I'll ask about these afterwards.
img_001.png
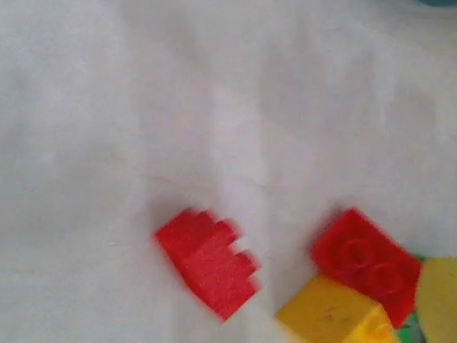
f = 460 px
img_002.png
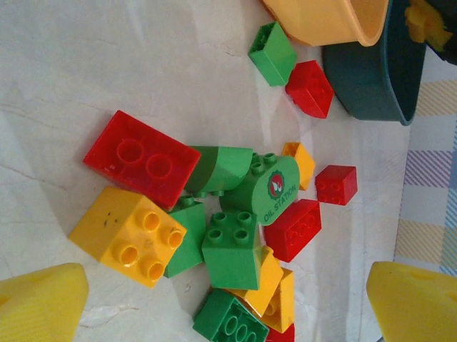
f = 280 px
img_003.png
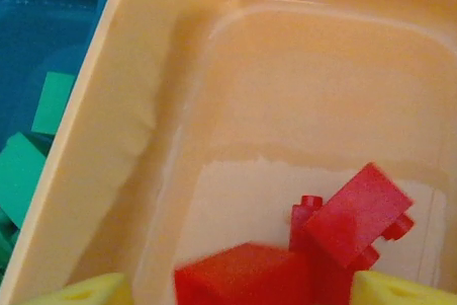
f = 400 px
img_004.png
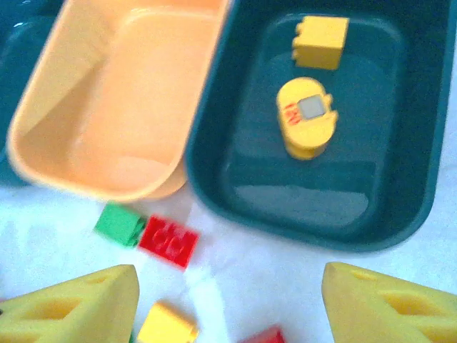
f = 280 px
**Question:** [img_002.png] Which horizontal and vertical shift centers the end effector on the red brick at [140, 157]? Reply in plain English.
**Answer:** Slide 0.042 metres left and 0.018 metres up.

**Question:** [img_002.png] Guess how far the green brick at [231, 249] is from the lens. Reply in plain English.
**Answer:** Approximately 0.163 metres.

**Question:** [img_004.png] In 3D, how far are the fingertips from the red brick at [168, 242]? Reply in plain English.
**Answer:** approx 0.154 metres

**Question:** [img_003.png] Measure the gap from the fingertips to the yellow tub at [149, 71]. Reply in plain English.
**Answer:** 0.114 metres, roughly.

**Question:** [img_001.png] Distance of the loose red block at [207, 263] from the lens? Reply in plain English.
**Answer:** Roughly 0.161 metres.

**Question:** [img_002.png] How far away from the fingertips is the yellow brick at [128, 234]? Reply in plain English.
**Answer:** Close to 0.047 metres.

